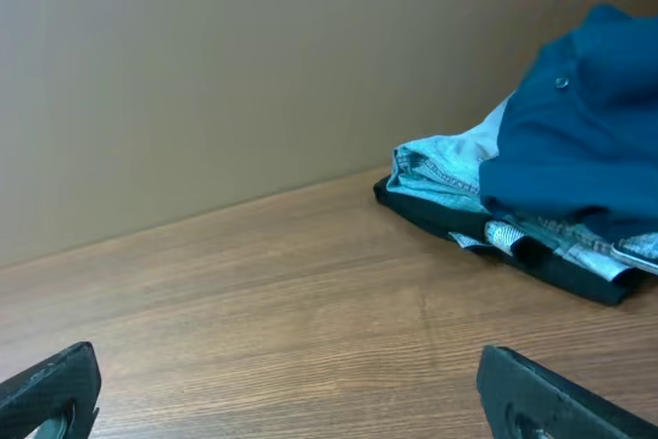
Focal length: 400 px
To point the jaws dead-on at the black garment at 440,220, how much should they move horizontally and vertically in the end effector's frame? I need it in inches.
right: 5.4 in; down: 3.6 in
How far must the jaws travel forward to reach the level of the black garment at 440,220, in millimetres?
281 mm
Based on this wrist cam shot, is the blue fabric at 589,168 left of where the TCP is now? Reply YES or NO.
NO
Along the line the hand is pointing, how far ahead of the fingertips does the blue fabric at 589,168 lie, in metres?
0.178 m
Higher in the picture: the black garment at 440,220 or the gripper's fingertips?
the black garment at 440,220
